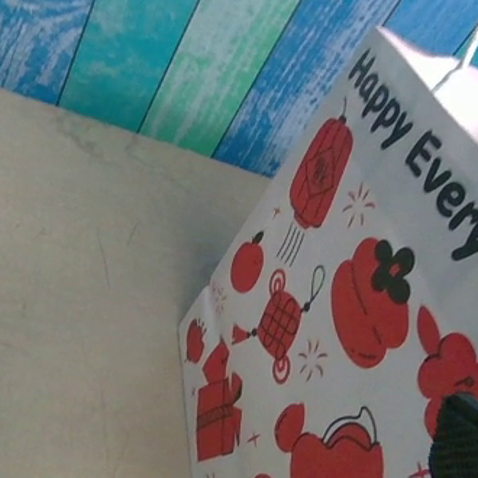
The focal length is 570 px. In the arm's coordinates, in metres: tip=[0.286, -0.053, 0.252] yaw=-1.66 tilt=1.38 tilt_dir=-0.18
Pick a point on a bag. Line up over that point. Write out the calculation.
Bag: pixel (393, 278)
Going straight down, the gripper lands: below the image
Error right in the image ~ 0.113 m
Error up in the image ~ 0.116 m
Image right, in the arm's axes = (cos(yaw), sin(yaw)) = (cos(-1.66), sin(-1.66)) = (-0.089, -0.996)
Image up, in the arm's axes = (-sin(yaw), cos(yaw)) = (0.996, -0.089)
Move = error right * image right + error up * image up = 0.113 * (-0.089, -0.996) + 0.116 * (0.996, -0.089) = (0.105, -0.123) m
Target = tip + move = (0.286, -0.053) + (0.105, -0.123) = (0.391, -0.176) m
Distance to move = sqrt(0.105**2 + (-0.123)**2) = 0.162 m
Lined up before the move (within 0.02 m)? 0.162 >= 0.02, so no
